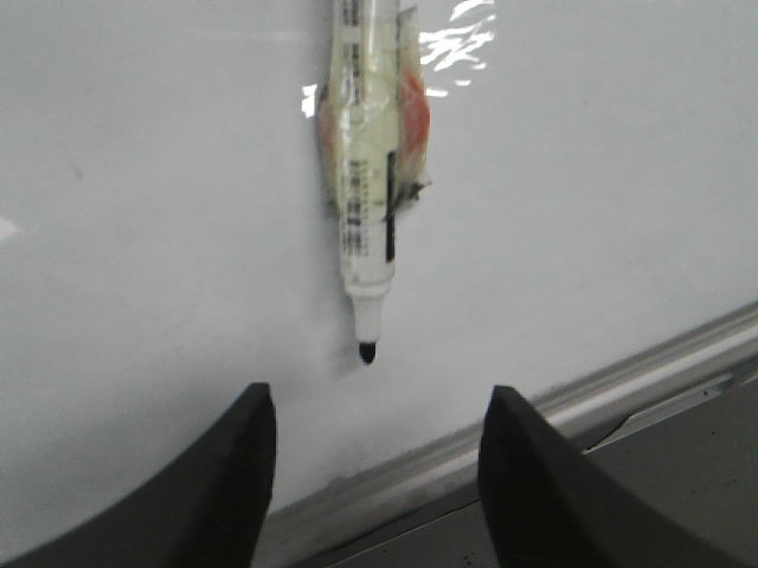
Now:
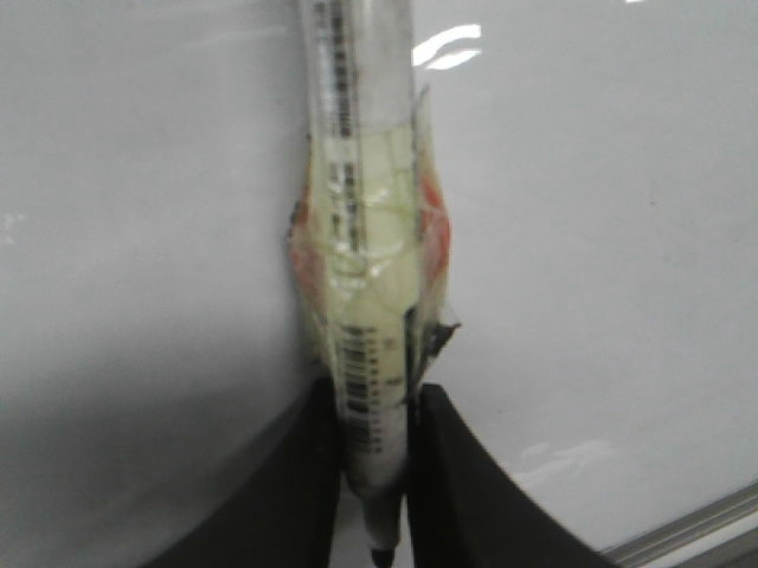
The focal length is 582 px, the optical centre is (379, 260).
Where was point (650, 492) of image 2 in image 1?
[602, 347]
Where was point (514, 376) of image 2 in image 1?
[495, 244]
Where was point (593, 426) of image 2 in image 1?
[556, 288]
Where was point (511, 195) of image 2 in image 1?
[492, 103]
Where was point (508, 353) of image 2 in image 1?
[491, 225]
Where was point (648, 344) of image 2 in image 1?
[596, 224]
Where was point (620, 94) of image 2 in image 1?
[569, 30]
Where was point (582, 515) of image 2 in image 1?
[548, 361]
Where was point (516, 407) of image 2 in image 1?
[497, 269]
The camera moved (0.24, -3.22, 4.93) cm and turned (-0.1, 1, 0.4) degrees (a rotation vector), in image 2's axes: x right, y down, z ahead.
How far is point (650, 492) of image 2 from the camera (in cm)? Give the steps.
Match in image 1: (602, 347)
Lens distortion: small
Corrected for the turn = (602, 347) rotated by (0.1, -1, -0.4) degrees = (591, 344)
Disparity in y = 344 - 492 = -148 px
Pixels from centre = 344 - 260 = 84 px
Depth = (focal length · move down - pixels from centre · move ahead) / disparity = (582 · (-3.22) - 84 · 4.93) / (-148) = (-1874.04 - 414.12) / (-148) = -2288.16 / (-148) = 15.5 cm
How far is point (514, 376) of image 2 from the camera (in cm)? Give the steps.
Match in image 1: (495, 244)
Lens distortion: small
Corrected for the turn = (495, 244) rotated by (0.1, -1, -0.4) degrees = (484, 242)
Disparity in y = 242 - 376 = -134 px
Pixels from centre = 242 - 260 = -18 px
Depth = (focal length · move down - pixels from centre · move ahead) / disparity = (582 · (-3.22) - (-18) · 4.93) / (-134) = (-1874.04 - (-88.74)) / (-134) = -1785.3 / (-134) = 13.3 cm
